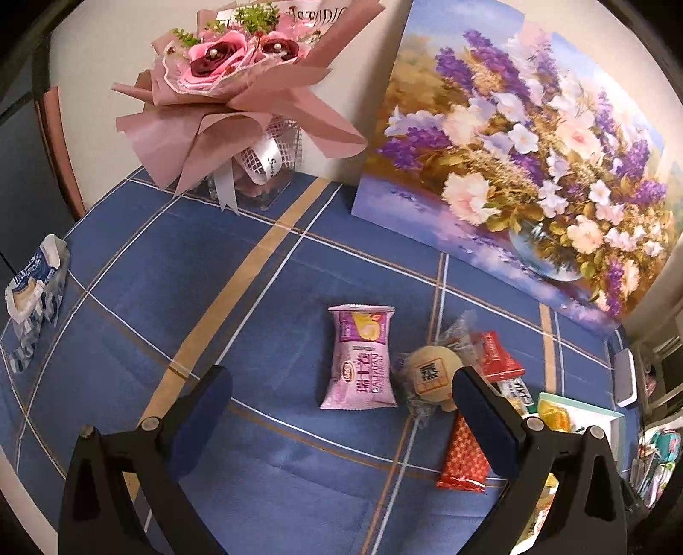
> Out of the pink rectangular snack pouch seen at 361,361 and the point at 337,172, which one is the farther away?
The point at 337,172.
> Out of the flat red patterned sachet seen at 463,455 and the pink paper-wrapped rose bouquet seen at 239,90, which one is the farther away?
The flat red patterned sachet.
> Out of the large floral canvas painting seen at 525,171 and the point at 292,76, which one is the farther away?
The large floral canvas painting seen at 525,171.
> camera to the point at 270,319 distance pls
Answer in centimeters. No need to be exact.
26 cm.
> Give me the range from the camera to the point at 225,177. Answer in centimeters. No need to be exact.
27 cm.
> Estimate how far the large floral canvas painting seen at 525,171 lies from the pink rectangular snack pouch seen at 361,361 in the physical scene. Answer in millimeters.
310 mm.
